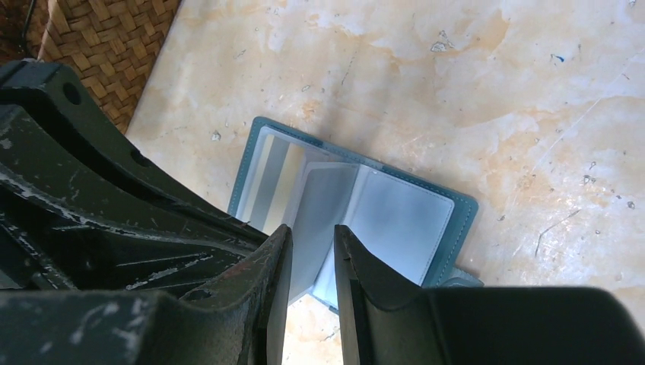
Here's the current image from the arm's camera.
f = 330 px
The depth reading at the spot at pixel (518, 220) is 17 centimeters.
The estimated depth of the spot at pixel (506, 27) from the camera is 17 centimeters.
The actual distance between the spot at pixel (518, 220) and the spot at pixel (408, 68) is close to 10 centimeters.
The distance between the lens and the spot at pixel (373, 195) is 21 centimeters.
